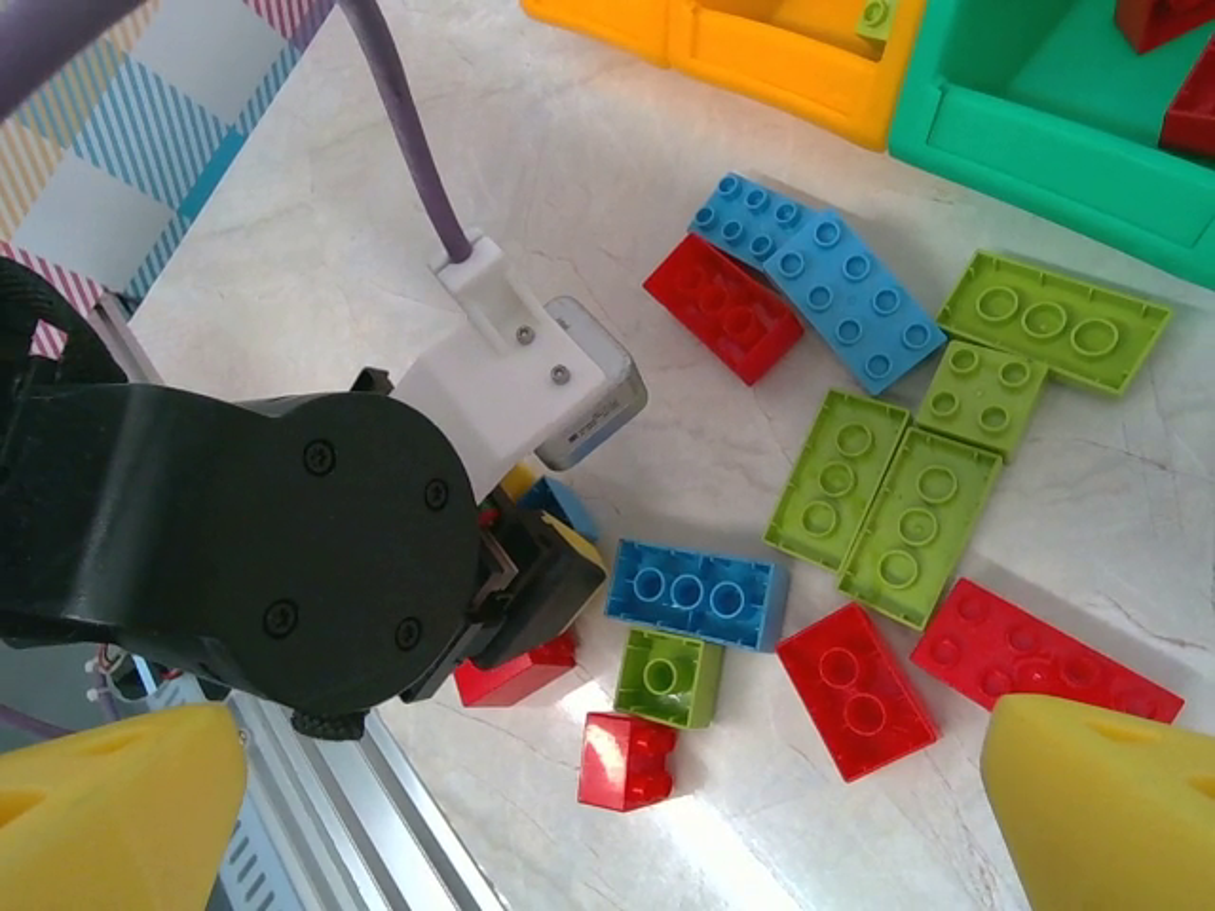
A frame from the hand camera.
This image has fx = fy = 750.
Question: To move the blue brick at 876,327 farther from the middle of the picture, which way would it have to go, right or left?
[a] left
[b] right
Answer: [b] right

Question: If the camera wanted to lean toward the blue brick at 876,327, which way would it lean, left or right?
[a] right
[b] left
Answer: [a] right

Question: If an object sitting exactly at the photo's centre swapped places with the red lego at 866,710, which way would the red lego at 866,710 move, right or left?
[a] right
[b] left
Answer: [b] left

